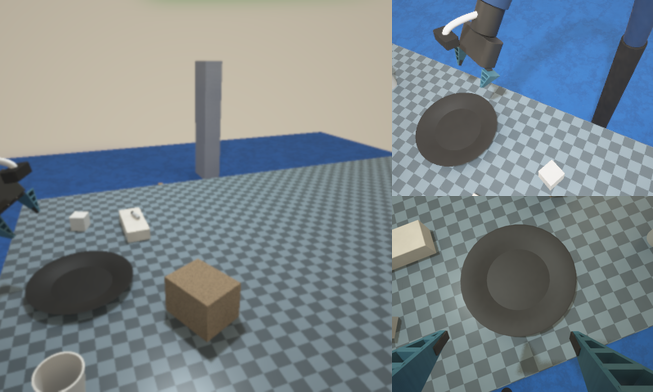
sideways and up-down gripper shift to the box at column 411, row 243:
226 millimeters to the left; 52 millimeters up
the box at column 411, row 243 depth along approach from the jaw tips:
212 millimeters
